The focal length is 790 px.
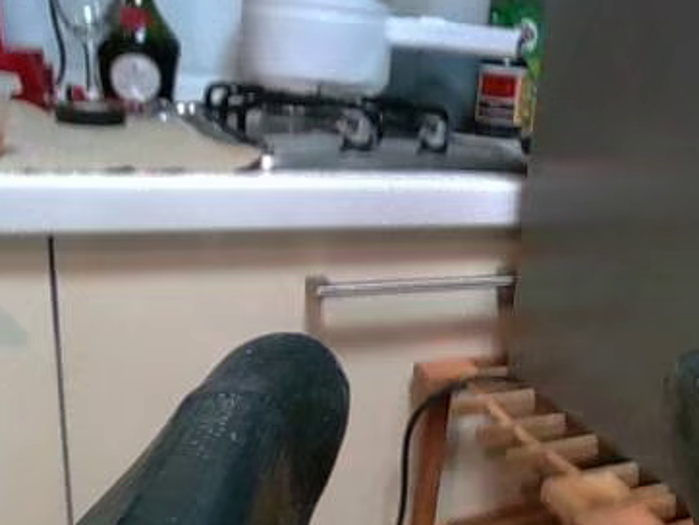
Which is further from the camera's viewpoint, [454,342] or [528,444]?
[454,342]

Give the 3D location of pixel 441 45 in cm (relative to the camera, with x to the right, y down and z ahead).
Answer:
(11.4, -26.8, 97.7)

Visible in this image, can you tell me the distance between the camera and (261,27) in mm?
956

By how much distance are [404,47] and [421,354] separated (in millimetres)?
437

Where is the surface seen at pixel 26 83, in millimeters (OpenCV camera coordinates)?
(-350, -193, 901)

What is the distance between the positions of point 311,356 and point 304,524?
0.02 metres

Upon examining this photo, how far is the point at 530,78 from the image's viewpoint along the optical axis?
3.334 feet

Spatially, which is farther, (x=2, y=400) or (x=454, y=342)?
(x=454, y=342)

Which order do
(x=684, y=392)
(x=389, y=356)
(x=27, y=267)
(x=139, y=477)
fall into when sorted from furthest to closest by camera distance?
(x=389, y=356) > (x=27, y=267) > (x=684, y=392) > (x=139, y=477)

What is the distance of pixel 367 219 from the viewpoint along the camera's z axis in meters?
0.65

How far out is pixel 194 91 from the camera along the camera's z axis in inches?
43.56

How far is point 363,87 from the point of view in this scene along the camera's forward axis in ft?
3.18

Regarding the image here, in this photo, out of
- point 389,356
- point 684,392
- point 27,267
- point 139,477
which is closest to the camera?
point 139,477

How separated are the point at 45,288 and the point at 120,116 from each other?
1.071ft

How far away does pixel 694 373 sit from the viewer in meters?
0.09

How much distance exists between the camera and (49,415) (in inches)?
24.13

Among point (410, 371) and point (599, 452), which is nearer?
point (599, 452)

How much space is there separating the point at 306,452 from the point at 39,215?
0.52 metres

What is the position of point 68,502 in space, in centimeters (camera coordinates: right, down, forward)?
(-22.3, 19.2, 63.8)

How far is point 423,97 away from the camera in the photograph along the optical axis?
1089 mm

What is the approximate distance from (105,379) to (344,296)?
0.649 ft

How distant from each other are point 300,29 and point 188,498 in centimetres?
91.5

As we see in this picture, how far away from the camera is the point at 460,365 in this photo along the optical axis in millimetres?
712
